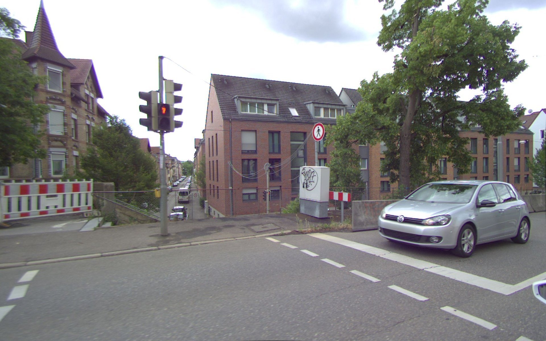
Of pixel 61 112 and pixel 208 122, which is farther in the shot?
pixel 208 122

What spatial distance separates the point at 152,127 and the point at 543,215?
14.1 meters

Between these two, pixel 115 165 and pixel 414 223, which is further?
pixel 115 165

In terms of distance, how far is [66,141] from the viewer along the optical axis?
22.3 metres

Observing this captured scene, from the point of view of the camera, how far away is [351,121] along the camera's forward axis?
1560 centimetres

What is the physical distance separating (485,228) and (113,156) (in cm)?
1327

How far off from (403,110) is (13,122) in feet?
55.7

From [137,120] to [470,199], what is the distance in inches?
292

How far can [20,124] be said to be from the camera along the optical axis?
372 inches

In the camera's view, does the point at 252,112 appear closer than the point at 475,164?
Yes

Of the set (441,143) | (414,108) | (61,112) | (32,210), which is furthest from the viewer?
(61,112)

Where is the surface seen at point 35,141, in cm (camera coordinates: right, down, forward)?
(-964, -119, 1127)

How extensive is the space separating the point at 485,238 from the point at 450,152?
1216 centimetres

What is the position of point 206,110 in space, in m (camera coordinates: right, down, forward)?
(-8.58, -7.45, 35.03)

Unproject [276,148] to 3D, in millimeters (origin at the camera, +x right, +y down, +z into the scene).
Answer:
(127, -2452, 29409)

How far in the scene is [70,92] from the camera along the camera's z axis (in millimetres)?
23135

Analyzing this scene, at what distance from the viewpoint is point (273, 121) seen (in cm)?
2891

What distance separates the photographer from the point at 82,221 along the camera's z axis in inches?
284

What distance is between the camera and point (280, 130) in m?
29.4

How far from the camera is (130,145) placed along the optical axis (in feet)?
43.3

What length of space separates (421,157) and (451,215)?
38.7 ft

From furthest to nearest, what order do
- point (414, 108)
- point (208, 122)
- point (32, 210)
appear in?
point (208, 122)
point (414, 108)
point (32, 210)

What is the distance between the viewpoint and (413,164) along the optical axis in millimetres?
17029
